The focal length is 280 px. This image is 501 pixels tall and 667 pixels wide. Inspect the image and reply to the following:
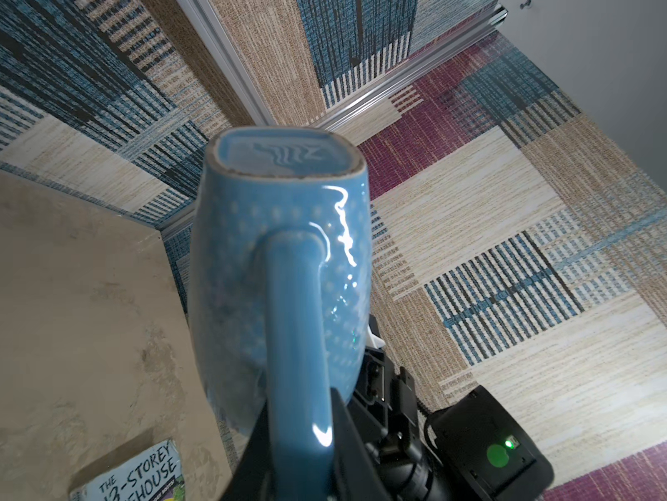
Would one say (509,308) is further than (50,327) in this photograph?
Yes

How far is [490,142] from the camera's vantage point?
2.040 ft

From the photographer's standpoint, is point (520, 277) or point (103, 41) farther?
point (520, 277)

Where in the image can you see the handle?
[292, 330]

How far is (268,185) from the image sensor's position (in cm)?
6.8

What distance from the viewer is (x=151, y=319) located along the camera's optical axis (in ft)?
1.70

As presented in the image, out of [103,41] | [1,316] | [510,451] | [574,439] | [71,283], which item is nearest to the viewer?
[510,451]

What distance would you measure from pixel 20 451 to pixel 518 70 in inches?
38.93

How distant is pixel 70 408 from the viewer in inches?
12.73

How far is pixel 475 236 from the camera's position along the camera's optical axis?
1.950 feet

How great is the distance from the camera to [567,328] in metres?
0.55

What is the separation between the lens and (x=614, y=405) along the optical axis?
52.2cm

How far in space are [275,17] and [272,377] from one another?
1.674 feet

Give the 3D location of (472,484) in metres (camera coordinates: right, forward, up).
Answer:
(0.105, 0.231, -0.168)

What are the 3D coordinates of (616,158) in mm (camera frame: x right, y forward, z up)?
(527, 579, 162)

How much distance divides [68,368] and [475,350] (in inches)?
25.77

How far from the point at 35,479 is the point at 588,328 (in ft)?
2.65

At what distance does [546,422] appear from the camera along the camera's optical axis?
53.0cm
